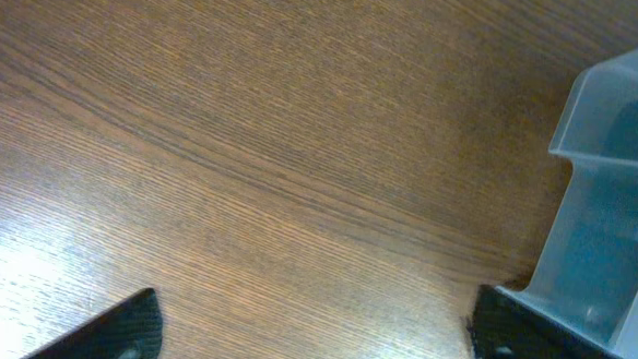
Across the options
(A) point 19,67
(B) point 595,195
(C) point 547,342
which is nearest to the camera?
(C) point 547,342

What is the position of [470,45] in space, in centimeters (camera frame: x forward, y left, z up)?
(24.0, -10.3, 9.1)

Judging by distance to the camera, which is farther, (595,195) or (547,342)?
(595,195)

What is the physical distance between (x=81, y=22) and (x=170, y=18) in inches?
2.19

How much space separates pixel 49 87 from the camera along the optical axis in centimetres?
22.5

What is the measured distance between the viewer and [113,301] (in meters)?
0.241

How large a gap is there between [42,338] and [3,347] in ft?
0.082

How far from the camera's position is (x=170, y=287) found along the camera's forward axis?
0.243 meters

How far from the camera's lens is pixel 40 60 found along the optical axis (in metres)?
0.223

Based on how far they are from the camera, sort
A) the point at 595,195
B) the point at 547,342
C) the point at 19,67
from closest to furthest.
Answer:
the point at 547,342
the point at 19,67
the point at 595,195

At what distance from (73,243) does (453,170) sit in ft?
0.865

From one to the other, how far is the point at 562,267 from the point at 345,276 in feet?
0.531

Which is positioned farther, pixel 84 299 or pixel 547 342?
pixel 84 299

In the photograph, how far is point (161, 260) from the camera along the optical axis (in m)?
0.241

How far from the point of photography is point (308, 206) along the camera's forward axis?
24.4cm

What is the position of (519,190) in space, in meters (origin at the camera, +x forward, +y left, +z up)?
(0.252, -0.144, -0.008)

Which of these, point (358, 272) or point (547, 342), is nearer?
point (547, 342)

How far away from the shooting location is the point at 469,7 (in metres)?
0.237

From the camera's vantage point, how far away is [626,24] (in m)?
0.245

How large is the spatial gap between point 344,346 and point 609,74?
0.270 m

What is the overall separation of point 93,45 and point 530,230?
324mm

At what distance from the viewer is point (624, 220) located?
259 millimetres

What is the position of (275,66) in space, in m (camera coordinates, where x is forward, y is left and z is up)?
(0.233, 0.028, 0.075)
